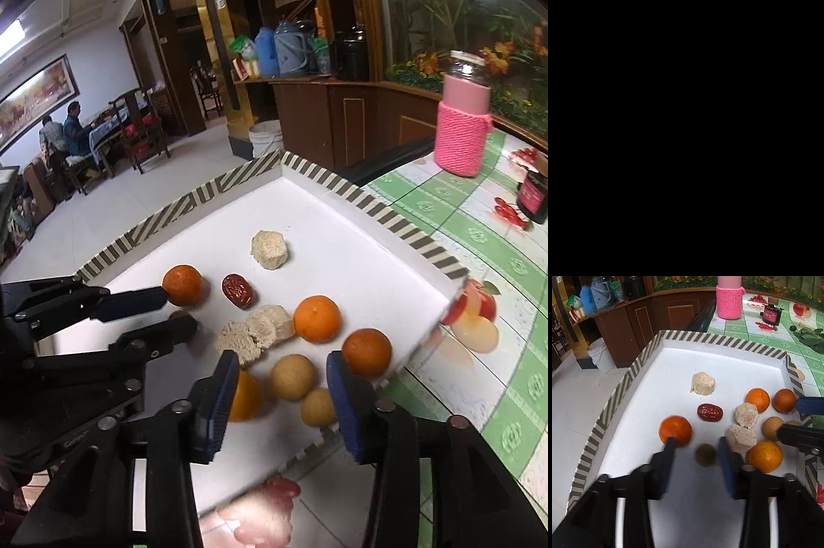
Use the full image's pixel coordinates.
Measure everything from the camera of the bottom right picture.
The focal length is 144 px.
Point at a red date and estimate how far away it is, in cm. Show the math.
Pixel: (710, 412)
Edges: (696, 411), (723, 414)
Span in pixels = √((723 - 696)² + (414 - 411)²) = 27 px
Physical span ≈ 2.9 cm
Depth = focal length · physical span / span in pixels = 144 · 2.9 / 27 = 15.5 cm
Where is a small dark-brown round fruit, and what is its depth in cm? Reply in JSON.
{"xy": [705, 454], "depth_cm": 14.0}
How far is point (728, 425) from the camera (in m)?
0.160
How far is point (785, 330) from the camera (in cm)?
33.4
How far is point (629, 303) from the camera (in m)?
0.903
